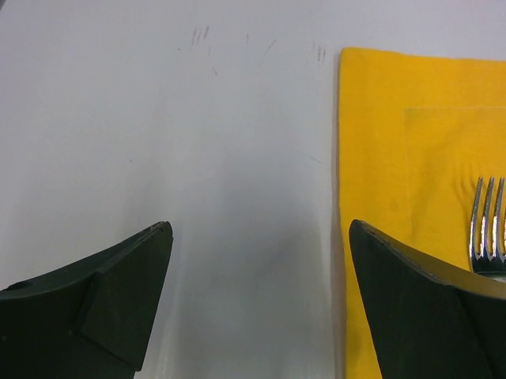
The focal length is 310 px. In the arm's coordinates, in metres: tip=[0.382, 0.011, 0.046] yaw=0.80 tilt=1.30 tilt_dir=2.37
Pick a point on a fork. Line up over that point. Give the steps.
Fork: at (487, 260)
Where the gripper would land: (258, 245)
Error right in the picture ≈ 0.127 m
Error up in the picture ≈ -0.009 m
Picture right, in the arm's axes = (cos(yaw), sin(yaw)) = (cos(0.80), sin(0.80)) = (0.697, 0.717)
Picture up, in the arm's axes = (-sin(yaw), cos(yaw)) = (-0.717, 0.697)
Move = error right · picture right + error up · picture up = 0.127 · (0.697, 0.717) + (-0.009) · (-0.717, 0.697) = (0.095, 0.085) m
Target = tip + move = (0.382, 0.011) + (0.095, 0.085) = (0.477, 0.096) m
Length of the move = √(0.095² + 0.085²) = 0.127 m
Lined up already (within 0.02 m)? 0.127 ≥ 0.02, so no
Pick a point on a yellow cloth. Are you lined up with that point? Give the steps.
Yellow cloth: at (422, 120)
Where the gripper would land: (258, 245)
Error right in the picture ≈ 0.109 m
Error up in the picture ≈ 0.084 m
Picture right, in the arm's axes = (cos(yaw), sin(yaw)) = (cos(0.80), sin(0.80)) = (0.697, 0.717)
Picture up, in the arm's axes = (-sin(yaw), cos(yaw)) = (-0.717, 0.697)
Move = error right · picture right + error up · picture up = 0.109 · (0.697, 0.717) + 0.084 · (-0.717, 0.697) = (0.016, 0.137) m
Target = tip + move = (0.382, 0.011) + (0.016, 0.137) = (0.398, 0.148) m
Length of the move = √(0.016² + 0.137²) = 0.138 m
Lined up (within 0.02 m)? 0.138 ≥ 0.02, so no
